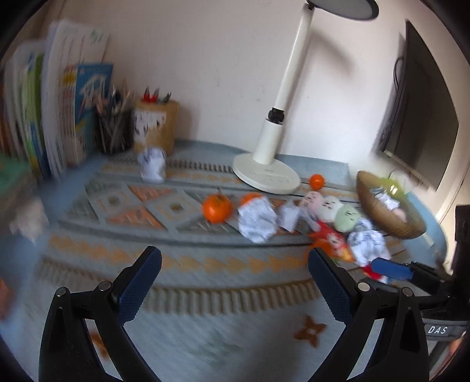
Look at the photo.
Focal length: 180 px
[request] Quick one: is the white tissue at 257,215 under 8 centimetres wide? (yes/no)
[reply] yes
[request] If I drew a straight line from the white tissue at 257,215 to the white desk lamp at 258,169, how long would it be? Round it. Say it as you would aloud.
[reply] nineteen centimetres
[request] Along the viewing direction, how far away is the white desk lamp at 258,169? Round it. Say it as you would aloud.
[reply] thirty-eight centimetres
